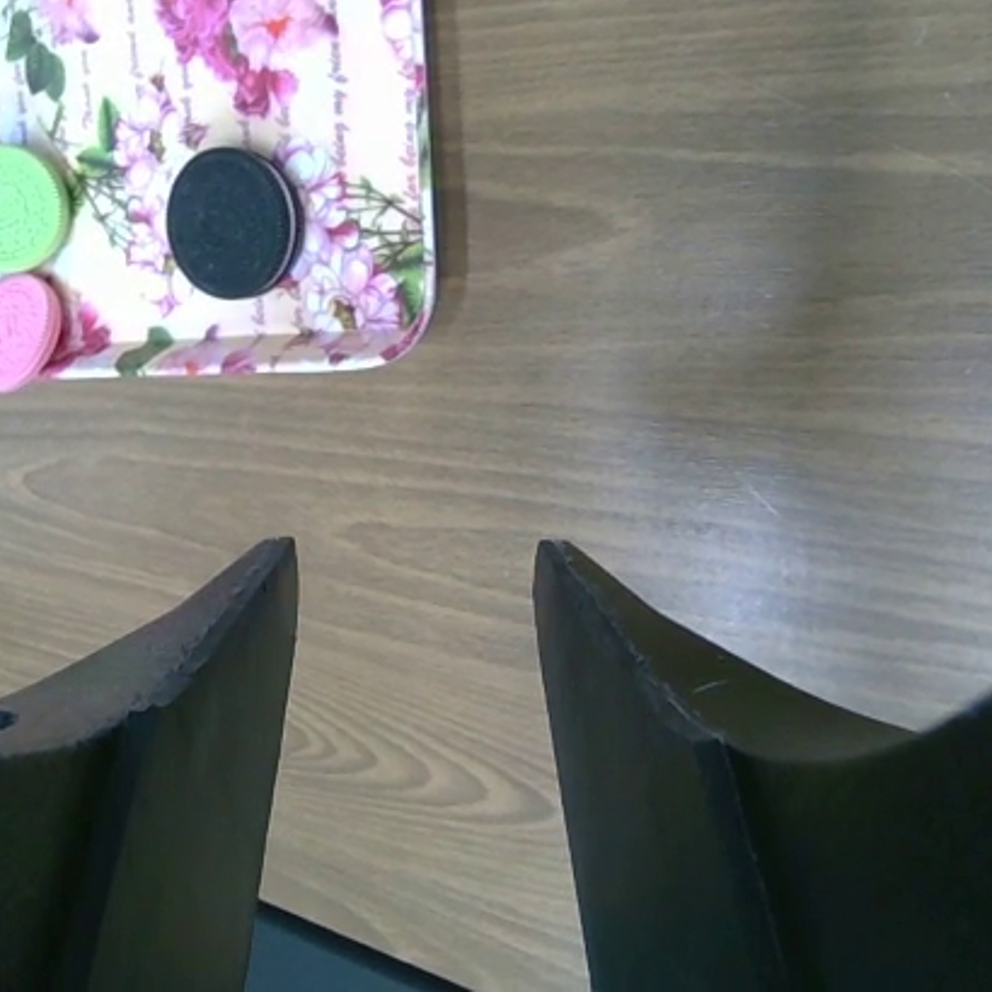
Input: Distance between end-effector fingertips and the floral tray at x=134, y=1?
1. 13.8 in
2. 9.4 in
Output: 2. 9.4 in
Input: Is the pink round cookie at x=10, y=332 to the gripper's left or to its right?
1. left
2. right
Output: 1. left
Input: Could you work out how far sideways the hand must move to line up with the black round cookie at x=231, y=216?
1. left 2.2 in
2. right 2.2 in
Output: 1. left 2.2 in
Input: Relative to the hand, does the green round cookie at x=6, y=199 fall on the left or right?
1. right
2. left
Output: 2. left
Input: How far away along the pointing direction is the green round cookie at x=6, y=199 from the gripper fingertips?
1. 7.3 in
2. 15.4 in
3. 32.7 in
4. 69.1 in
Output: 1. 7.3 in
